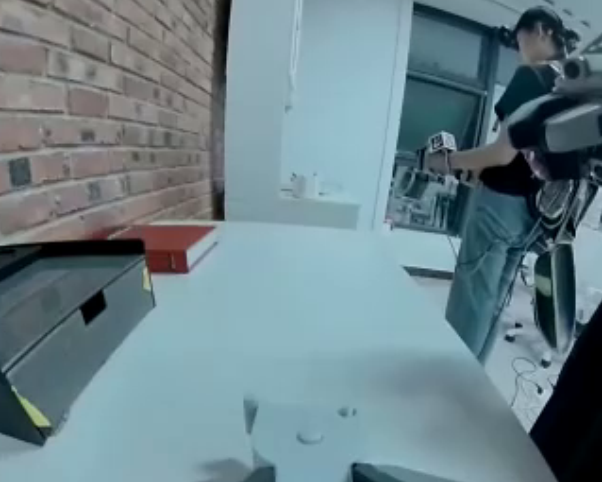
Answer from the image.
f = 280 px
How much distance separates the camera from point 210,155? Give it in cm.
It's about 126.7 centimeters away.
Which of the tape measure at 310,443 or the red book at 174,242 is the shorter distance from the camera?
The tape measure, I think.
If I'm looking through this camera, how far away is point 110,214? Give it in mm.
Roughly 583 millimeters from the viewpoint.
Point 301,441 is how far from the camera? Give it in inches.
The depth is 4.1 inches.
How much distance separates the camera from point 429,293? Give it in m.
Close to 2.318 meters.
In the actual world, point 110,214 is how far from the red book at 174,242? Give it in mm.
I'd say 263 millimeters.
